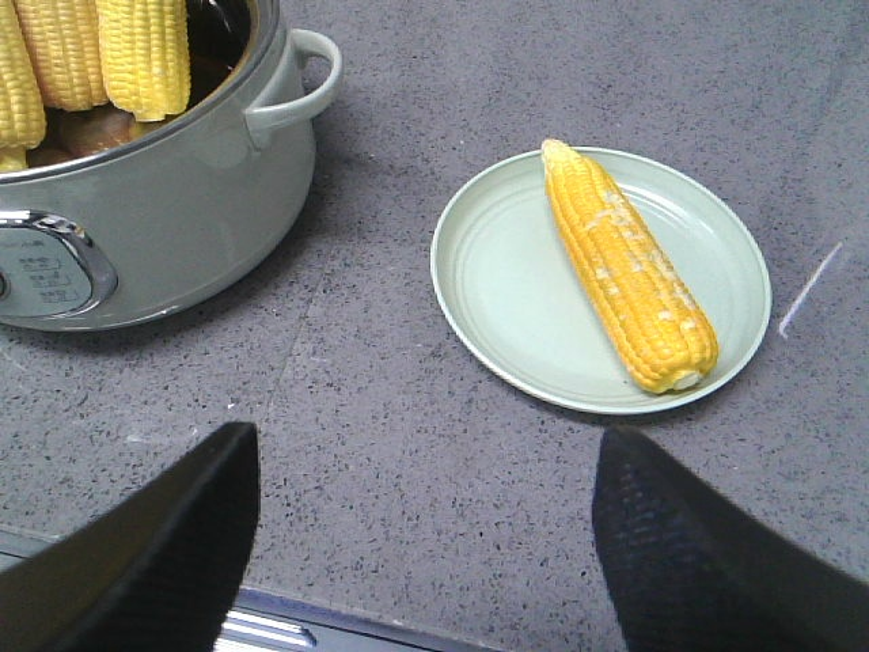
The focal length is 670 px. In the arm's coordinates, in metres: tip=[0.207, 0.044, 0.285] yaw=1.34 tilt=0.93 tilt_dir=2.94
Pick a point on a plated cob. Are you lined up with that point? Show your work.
Plated cob: at (627, 268)
Spot straight below the gripper: (438, 634)
Offset right in the image ≈ 0.101 m
Offset up in the image ≈ 0.174 m
Image right, in the arm's axes = (cos(yaw), sin(yaw)) = (cos(1.34), sin(1.34)) = (0.229, 0.973)
Image up, in the arm's axes = (-sin(yaw), cos(yaw)) = (-0.973, 0.229)
Move = offset right × image right + offset up × image up = 0.101 × (0.229, 0.973) + 0.174 × (-0.973, 0.229) = (-0.146, 0.138) m
New position = tip + move = (0.207, 0.044) + (-0.146, 0.138) = (0.061, 0.182) m
Length of the move = √((-0.146)² + 0.138²) = 0.201 m
Lined up (within 0.02 m)? 0.201 ≥ 0.02, so no
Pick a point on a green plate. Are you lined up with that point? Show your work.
Green plate: at (496, 292)
Spot straight below the gripper: (438, 634)
Offset right in the image ≈ 0.034 m
Offset up in the image ≈ 0.187 m
Image right, in the arm's axes = (cos(yaw), sin(yaw)) = (cos(1.34), sin(1.34)) = (0.229, 0.973)
Image up, in the arm's axes = (-sin(yaw), cos(yaw)) = (-0.973, 0.229)
Move = offset right × image right + offset up × image up = 0.034 × (0.229, 0.973) + 0.187 × (-0.973, 0.229) = (-0.174, 0.076) m
New position = tip + move = (0.207, 0.044) + (-0.174, 0.076) = (0.033, 0.120) m
Length of the move = √((-0.174)² + 0.076²) = 0.190 m
Lined up (within 0.02 m)? 0.190 ≥ 0.02, so no
